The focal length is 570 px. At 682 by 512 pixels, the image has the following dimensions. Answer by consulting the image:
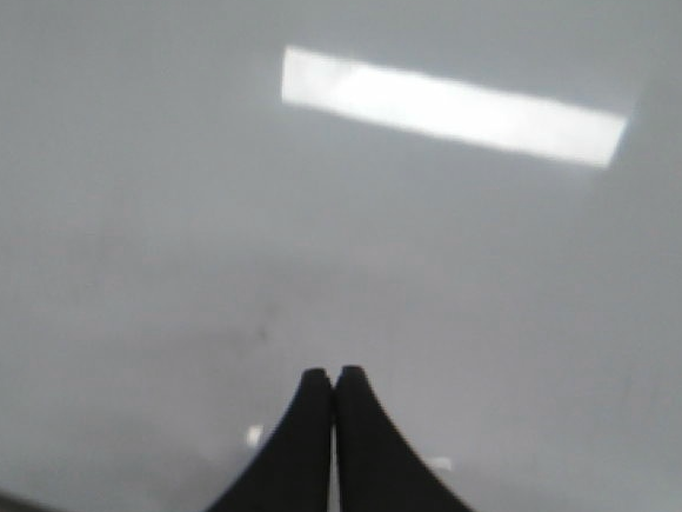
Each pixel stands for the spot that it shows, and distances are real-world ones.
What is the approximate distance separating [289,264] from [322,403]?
0.09 metres

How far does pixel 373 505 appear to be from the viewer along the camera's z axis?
0.226ft

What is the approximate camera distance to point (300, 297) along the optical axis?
184 millimetres

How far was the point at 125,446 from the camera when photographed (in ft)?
0.59

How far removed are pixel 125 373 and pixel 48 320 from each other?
2.9 centimetres

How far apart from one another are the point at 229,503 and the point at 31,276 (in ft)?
0.46

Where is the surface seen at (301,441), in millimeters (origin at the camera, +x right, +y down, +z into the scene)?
(-6, 27, 84)

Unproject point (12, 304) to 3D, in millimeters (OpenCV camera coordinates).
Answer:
(-102, 15, 179)

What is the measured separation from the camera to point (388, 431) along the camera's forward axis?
8.7 centimetres

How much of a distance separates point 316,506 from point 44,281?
14.4cm

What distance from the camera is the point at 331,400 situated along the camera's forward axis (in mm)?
98

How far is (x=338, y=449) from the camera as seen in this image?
0.09 metres

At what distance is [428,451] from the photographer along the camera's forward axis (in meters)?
0.18

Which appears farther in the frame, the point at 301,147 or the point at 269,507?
the point at 301,147

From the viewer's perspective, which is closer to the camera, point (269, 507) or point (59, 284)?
point (269, 507)

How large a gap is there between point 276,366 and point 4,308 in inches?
3.38

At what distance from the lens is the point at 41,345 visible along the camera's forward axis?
17.8 cm

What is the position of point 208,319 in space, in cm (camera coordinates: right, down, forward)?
(-4.2, 2.0, 18.1)

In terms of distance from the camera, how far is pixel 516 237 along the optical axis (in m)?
0.18

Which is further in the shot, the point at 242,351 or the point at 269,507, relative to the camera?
the point at 242,351

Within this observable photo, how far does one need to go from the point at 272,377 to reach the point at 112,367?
0.05 metres
